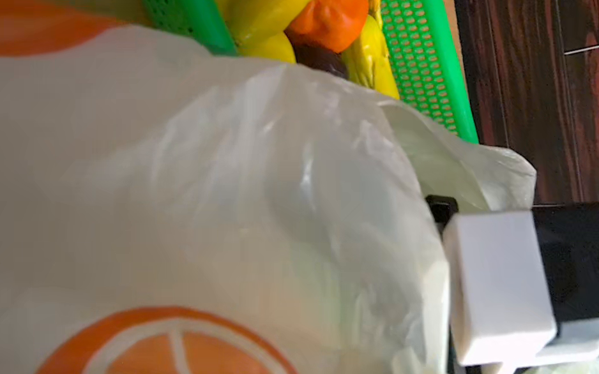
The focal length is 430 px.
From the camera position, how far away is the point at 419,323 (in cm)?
9.2

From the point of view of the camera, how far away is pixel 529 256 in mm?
93

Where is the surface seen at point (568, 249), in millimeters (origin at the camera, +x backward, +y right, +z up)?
(-92, 65, -15)

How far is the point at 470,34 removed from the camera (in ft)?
2.128

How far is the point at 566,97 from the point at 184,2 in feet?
1.834

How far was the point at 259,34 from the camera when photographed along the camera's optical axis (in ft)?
0.892

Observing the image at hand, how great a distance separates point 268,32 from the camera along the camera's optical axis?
0.273m

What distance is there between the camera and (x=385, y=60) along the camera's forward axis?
40.5 cm

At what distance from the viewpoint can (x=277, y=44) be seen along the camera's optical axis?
0.298 meters

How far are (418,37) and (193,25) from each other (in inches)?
9.89

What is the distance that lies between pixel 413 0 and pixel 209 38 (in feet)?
0.798

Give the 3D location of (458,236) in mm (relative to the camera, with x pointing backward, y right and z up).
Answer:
(-99, 39, -11)

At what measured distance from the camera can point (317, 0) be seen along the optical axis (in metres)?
0.335

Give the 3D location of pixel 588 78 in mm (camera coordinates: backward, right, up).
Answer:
(-532, 416, 147)

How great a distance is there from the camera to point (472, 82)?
666mm
